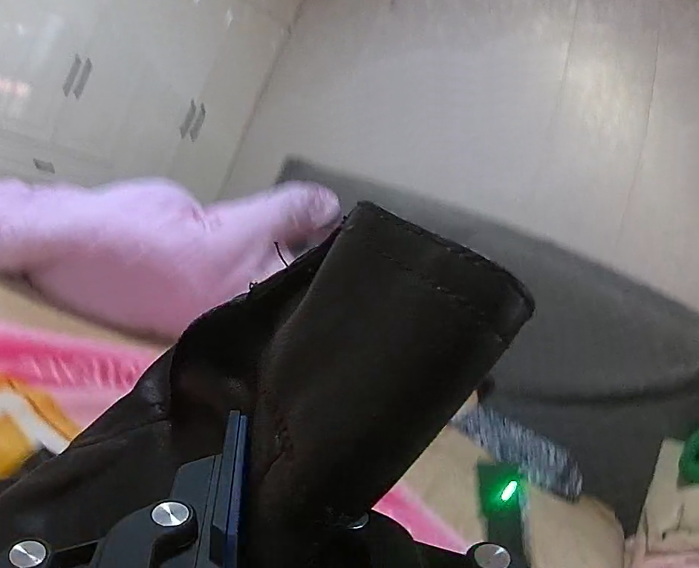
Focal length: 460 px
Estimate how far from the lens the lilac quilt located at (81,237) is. ~0.75 m.
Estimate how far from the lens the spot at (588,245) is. ~1.50 m.
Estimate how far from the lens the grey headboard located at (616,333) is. ~1.21 m.
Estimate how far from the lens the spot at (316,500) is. ~0.07 m.
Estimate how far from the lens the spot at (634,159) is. ~1.43 m.
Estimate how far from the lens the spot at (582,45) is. ~1.61 m.
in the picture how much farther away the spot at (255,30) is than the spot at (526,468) ~1.69 m.
